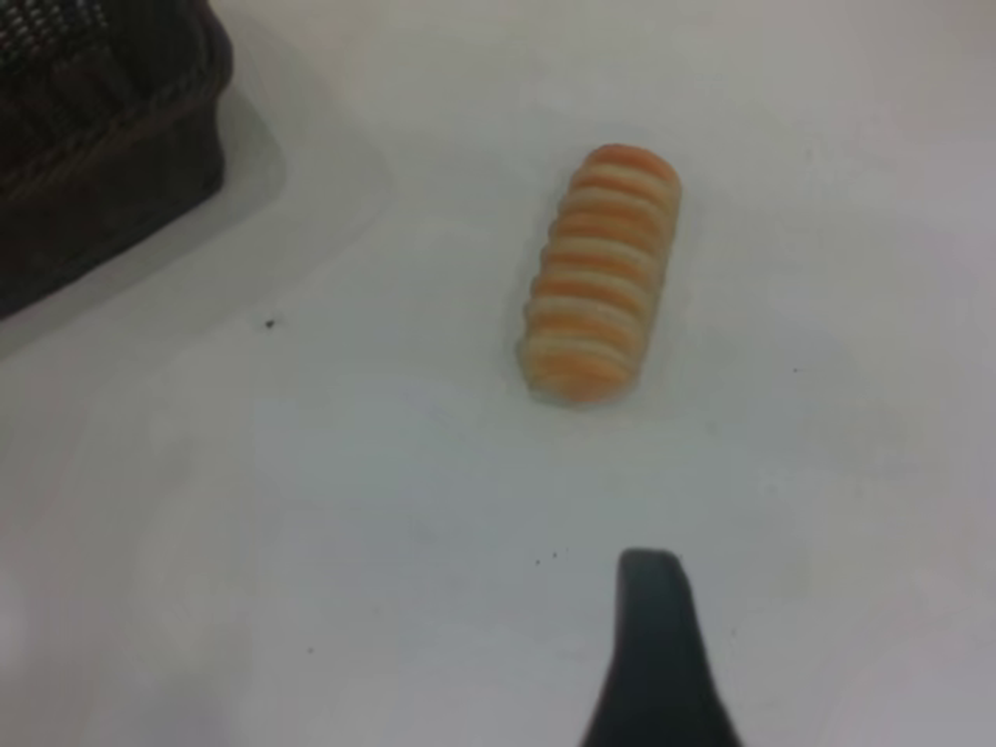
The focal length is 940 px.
- how wide would u say the bread at 601,274 is
1) 1cm 2) 2cm 3) 6cm 4) 3cm
- 3
- How long is the bread at 601,274 in reality?
1) 22cm 2) 14cm
- 2
